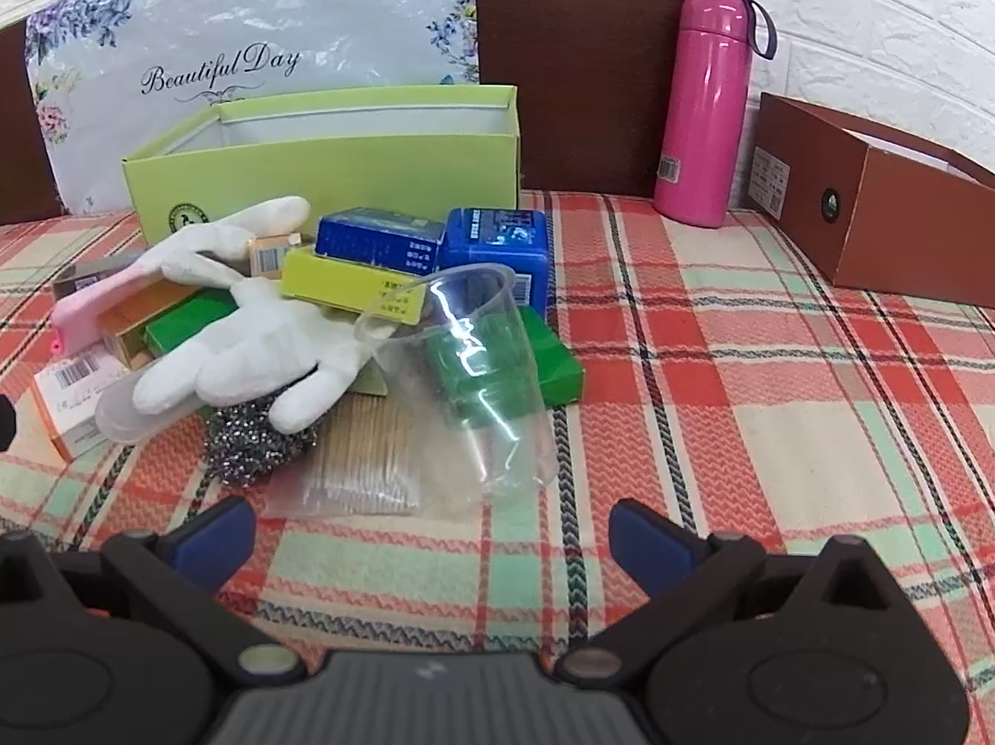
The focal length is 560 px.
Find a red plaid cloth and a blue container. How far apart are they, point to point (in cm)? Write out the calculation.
Red plaid cloth: pixel (789, 410), depth ~ 24.6 cm
Blue container: pixel (363, 235), depth ~ 24.3 cm
Gap across the image ~ 23.3 cm
Depth gap = 24.6 - 24.3 = 0.3 cm
Straight-line distance = sqrt(gap across the image**2 + depth gap**2) = sqrt(23.3**2 + 0.3**2) = 23.3 cm
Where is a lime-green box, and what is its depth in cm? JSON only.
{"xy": [421, 151], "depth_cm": 31.3}
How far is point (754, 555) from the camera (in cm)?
7.7
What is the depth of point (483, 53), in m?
0.412
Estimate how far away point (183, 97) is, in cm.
45.3
